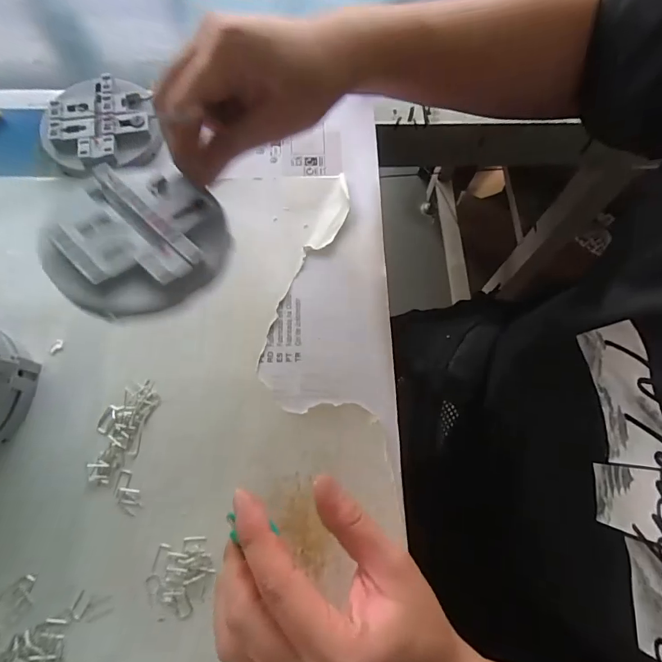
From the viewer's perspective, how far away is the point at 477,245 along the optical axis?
1.09m

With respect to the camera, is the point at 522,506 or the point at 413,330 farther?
the point at 413,330

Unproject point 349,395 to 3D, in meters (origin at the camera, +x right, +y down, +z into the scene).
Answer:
(0.014, 0.049, 0.319)

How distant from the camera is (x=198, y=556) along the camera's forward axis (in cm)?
28.1

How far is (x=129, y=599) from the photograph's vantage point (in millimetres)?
270

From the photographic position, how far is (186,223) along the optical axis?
24.6cm

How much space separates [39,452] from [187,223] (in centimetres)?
20.1

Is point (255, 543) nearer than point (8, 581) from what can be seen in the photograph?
Yes

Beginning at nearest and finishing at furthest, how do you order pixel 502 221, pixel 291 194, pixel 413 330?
pixel 291 194
pixel 413 330
pixel 502 221

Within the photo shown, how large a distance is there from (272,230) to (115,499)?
9.36 inches

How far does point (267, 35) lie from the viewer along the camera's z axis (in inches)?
8.96

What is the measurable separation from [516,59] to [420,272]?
1.14m

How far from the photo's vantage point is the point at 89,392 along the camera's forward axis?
1.042ft

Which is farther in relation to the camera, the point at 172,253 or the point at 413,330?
the point at 413,330

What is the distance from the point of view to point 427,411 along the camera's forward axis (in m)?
0.39

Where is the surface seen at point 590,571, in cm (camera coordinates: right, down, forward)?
(18.0, 16.7, 29.5)

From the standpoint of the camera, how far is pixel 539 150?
1.469 feet

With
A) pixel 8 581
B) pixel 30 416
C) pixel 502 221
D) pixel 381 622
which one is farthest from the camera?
pixel 502 221

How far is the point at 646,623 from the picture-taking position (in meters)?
0.22

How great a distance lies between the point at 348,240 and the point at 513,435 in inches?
8.75

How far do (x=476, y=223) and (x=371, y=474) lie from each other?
0.92 m

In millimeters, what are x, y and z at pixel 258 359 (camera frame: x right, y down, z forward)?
(-56, 22, 329)

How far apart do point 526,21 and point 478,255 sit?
0.85 metres
